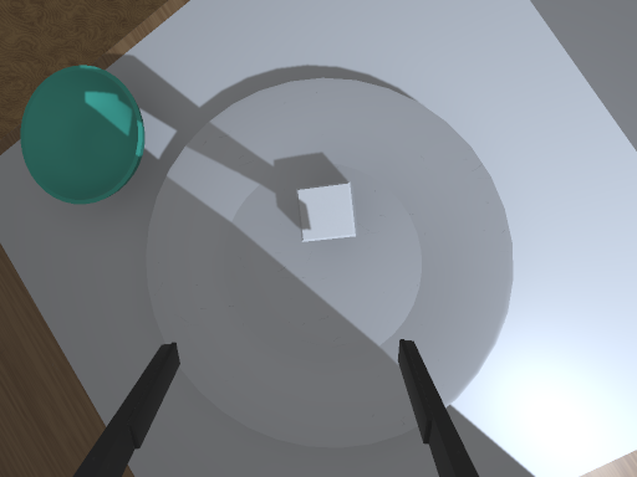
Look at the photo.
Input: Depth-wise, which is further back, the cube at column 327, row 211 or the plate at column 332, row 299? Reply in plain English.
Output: Of the cube at column 327, row 211 and the plate at column 332, row 299, the more remote from the camera is the plate.
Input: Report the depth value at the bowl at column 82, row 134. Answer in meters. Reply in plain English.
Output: The distance between the lens and the bowl at column 82, row 134 is 0.264 m.
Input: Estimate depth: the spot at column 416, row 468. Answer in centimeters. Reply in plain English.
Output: Measured from the camera, the spot at column 416, row 468 is 23.8 cm away.
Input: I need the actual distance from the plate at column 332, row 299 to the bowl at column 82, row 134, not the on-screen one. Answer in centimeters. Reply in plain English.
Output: Taking depth into account, the plate at column 332, row 299 and the bowl at column 82, row 134 are 21.6 cm apart.
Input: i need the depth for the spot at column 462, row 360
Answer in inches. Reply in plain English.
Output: From where the picture was taken, the spot at column 462, row 360 is about 8.5 in away.
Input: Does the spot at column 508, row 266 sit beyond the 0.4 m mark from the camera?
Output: nope
